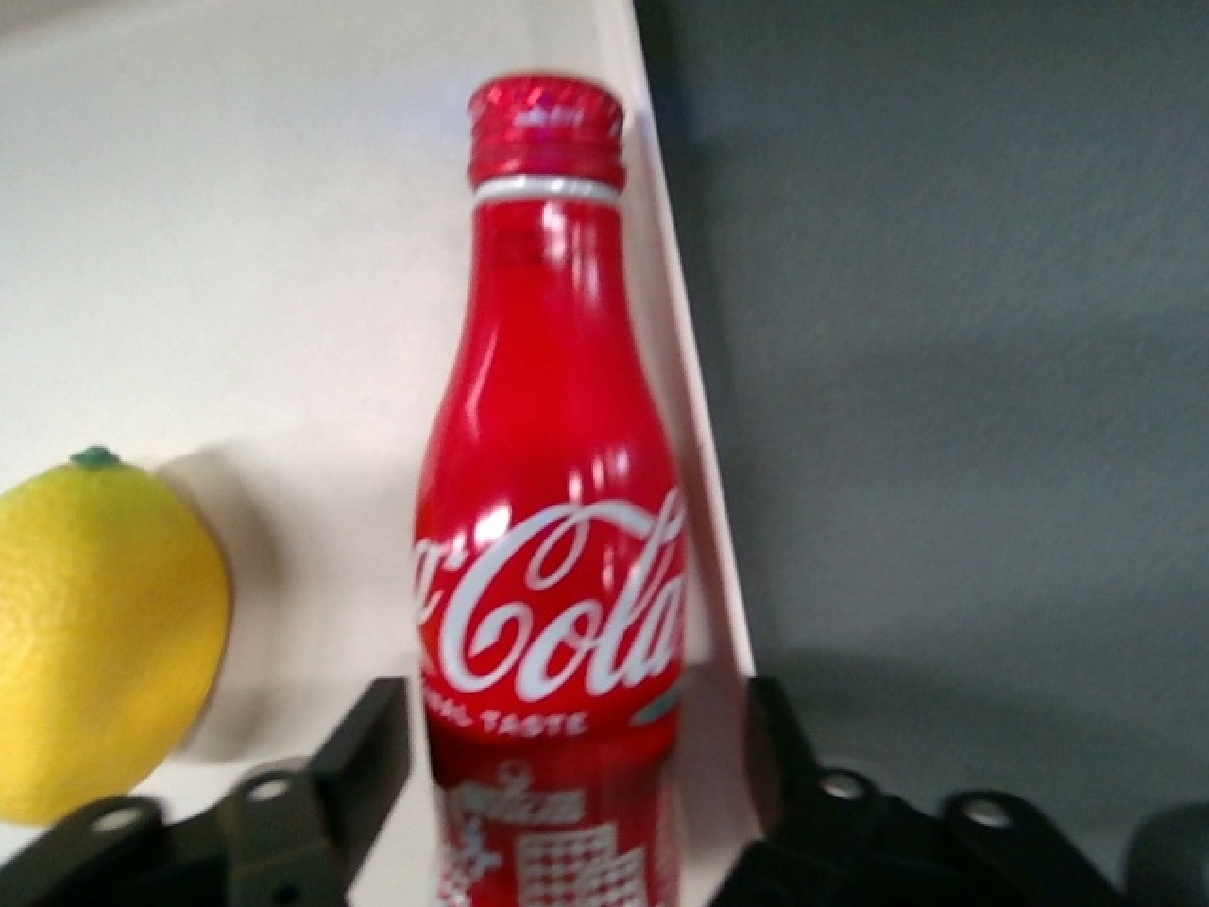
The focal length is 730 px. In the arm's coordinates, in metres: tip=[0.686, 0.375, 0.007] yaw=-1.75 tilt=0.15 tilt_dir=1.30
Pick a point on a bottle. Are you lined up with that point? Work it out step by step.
Bottle: pixel (554, 569)
Where the gripper would land: (567, 704)
Error right in the image: about 0.004 m
Error up in the image: about 0.037 m
Image right, in the arm's axes = (cos(yaw), sin(yaw)) = (cos(-1.75), sin(-1.75)) = (-0.178, -0.984)
Image up, in the arm's axes = (-sin(yaw), cos(yaw)) = (0.984, -0.178)
Move = error right * image right + error up * image up = 0.004 * (-0.178, -0.984) + 0.037 * (0.984, -0.178) = (0.036, -0.011) m
Target = tip + move = (0.686, 0.375) + (0.036, -0.011) = (0.722, 0.364) m
Distance to move = sqrt(0.036^2 + (-0.011)^2) = 0.038 m
Lined up (within 0.02 m)? 0.038 >= 0.02, so no
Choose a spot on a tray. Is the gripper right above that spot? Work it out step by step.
Tray: pixel (284, 225)
Where the gripper would land: (567, 704)
Error right in the image: about -0.073 m
Error up in the image: about 0.108 m
Image right, in the arm's axes = (cos(yaw), sin(yaw)) = (cos(-1.75), sin(-1.75)) = (-0.178, -0.984)
Image up, in the arm's axes = (-sin(yaw), cos(yaw)) = (0.984, -0.178)
Move = error right * image right + error up * image up = -0.073 * (-0.178, -0.984) + 0.108 * (0.984, -0.178) = (0.119, 0.053) m
Target = tip + move = (0.686, 0.375) + (0.119, 0.053) = (0.805, 0.428) m
Distance to move = sqrt(0.119^2 + 0.053^2) = 0.130 m
Lined up (within 0.02 m)? 0.130 >= 0.02, so no
